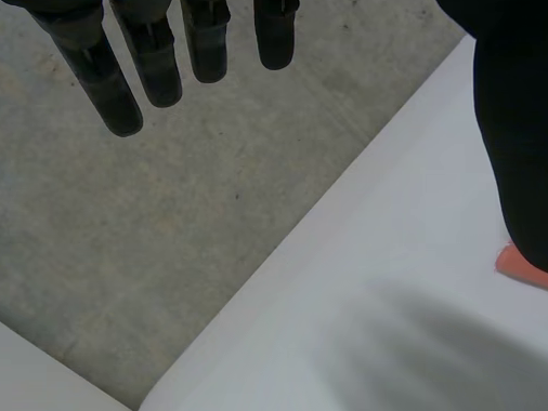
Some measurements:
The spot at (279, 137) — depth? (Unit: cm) 66.6
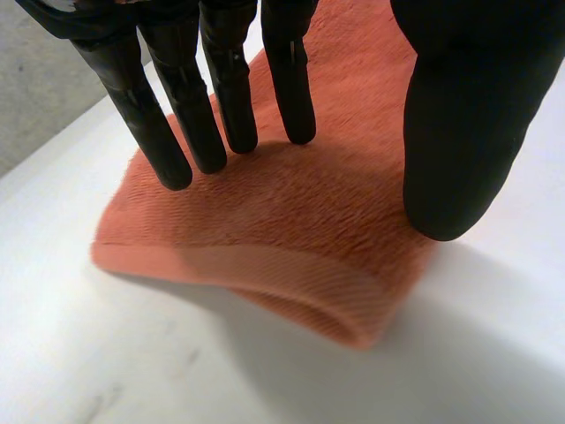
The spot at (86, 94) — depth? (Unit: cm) 59.3
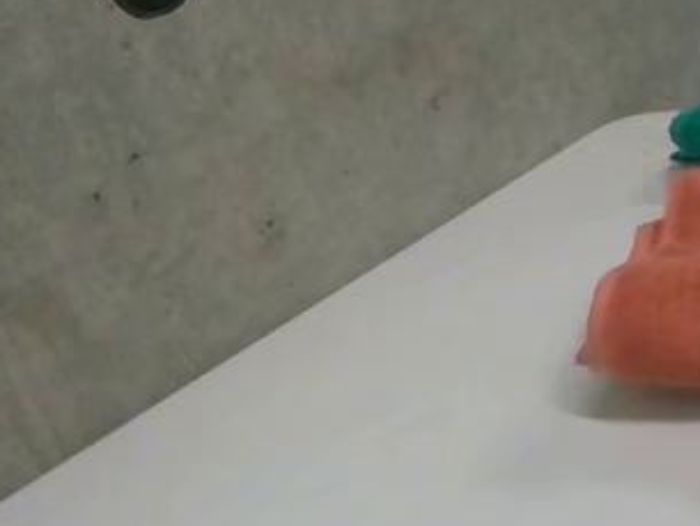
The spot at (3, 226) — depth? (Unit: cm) 62.6
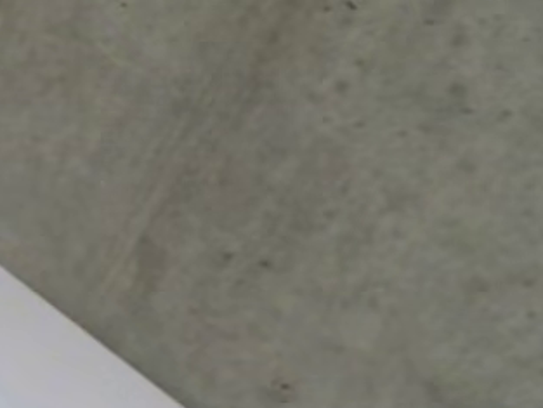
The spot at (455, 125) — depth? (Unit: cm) 64.0
